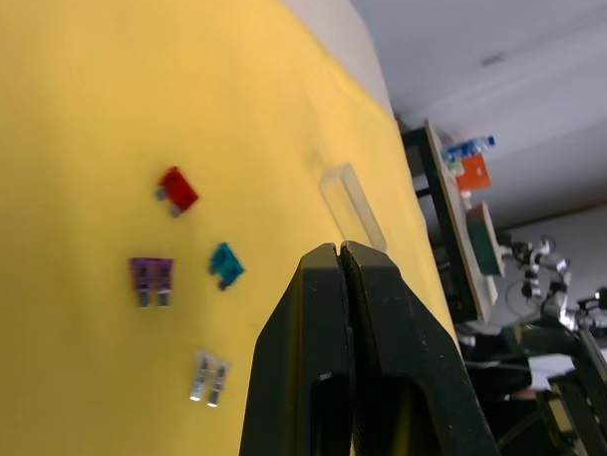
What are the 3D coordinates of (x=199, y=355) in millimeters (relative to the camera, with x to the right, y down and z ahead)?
(-43, 53, 163)

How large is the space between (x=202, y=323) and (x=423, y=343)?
12.6cm

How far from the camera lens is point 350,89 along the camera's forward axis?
0.512m

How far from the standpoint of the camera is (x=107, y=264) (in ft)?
0.450

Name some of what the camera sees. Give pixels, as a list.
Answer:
- clear cover [354, 205]

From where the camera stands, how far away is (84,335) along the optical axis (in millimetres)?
124

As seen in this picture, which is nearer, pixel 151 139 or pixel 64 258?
pixel 64 258

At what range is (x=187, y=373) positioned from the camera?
15.5 centimetres

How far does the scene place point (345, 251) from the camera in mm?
89

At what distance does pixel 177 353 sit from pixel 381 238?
25.3 centimetres

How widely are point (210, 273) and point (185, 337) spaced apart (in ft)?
0.109

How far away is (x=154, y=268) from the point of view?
0.509 ft

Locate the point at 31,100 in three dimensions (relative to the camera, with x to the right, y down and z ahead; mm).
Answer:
(-91, -42, 127)

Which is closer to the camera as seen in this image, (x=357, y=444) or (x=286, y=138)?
(x=357, y=444)

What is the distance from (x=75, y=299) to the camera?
124mm

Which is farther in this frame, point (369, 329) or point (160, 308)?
point (160, 308)

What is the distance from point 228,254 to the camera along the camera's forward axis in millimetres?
195

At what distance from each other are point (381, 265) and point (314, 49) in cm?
40.7
